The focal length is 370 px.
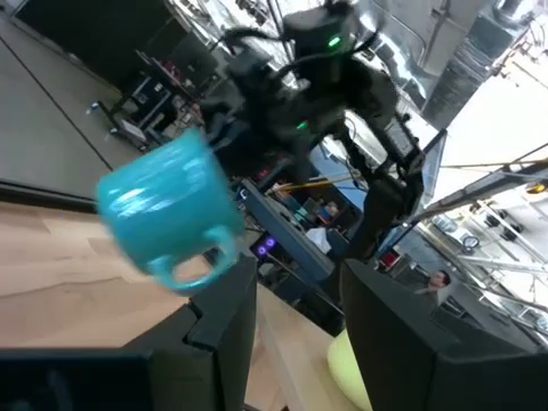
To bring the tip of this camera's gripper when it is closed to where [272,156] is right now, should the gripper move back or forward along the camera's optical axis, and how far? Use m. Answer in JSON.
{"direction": "forward", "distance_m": 0.267}

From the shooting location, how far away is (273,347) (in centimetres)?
31.8

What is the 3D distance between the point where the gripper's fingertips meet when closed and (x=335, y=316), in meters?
0.661

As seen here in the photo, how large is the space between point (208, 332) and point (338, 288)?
0.711 meters

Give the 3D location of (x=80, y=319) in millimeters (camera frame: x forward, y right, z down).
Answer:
(375, -200, 118)

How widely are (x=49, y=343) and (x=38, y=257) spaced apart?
4.60 inches

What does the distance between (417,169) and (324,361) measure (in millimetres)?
356

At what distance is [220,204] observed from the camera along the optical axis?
10.70 inches

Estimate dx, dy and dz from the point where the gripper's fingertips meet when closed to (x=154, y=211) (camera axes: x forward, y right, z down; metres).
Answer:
(0.155, -0.094, -0.016)

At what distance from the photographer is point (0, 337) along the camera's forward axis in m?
0.290

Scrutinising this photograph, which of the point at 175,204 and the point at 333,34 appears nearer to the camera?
the point at 175,204

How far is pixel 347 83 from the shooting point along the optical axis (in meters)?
0.411

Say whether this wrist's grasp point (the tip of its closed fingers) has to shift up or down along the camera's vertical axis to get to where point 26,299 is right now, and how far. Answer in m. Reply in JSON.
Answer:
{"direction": "down", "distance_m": 0.069}

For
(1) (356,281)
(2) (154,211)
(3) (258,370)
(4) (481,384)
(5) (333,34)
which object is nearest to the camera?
(4) (481,384)

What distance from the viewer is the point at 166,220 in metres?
0.267

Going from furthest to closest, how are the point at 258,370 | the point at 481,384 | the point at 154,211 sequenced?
the point at 258,370 → the point at 154,211 → the point at 481,384

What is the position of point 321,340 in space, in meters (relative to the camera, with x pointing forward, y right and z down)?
(0.436, 0.056, 0.160)

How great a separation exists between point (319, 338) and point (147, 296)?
243 millimetres

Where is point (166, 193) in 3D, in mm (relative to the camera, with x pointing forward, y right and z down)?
(265, -78, -9)

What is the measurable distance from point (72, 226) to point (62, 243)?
0.054m

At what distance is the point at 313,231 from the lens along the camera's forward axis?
4.537ft

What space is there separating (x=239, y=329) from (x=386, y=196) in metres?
0.605

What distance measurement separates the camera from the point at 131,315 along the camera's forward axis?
1.457ft

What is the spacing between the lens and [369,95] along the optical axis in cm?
43.1

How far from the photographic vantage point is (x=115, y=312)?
0.427 metres

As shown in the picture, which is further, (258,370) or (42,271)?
(258,370)

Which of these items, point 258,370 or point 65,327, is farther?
point 258,370
